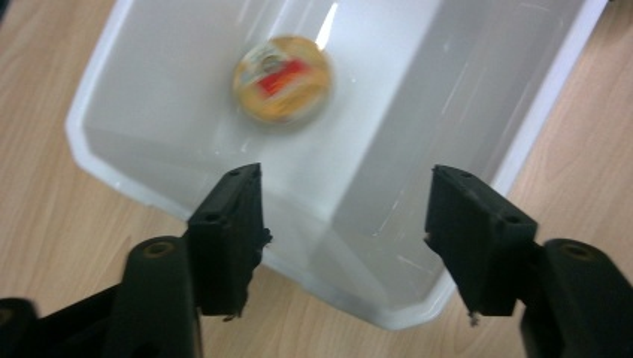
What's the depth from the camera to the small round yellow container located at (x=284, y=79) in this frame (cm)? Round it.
24
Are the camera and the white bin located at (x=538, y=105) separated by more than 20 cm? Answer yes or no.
No
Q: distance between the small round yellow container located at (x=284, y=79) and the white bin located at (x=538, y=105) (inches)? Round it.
7
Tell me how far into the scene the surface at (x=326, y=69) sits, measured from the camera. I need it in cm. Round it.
24
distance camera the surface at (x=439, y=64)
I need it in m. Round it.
0.25
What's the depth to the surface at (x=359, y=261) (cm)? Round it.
18
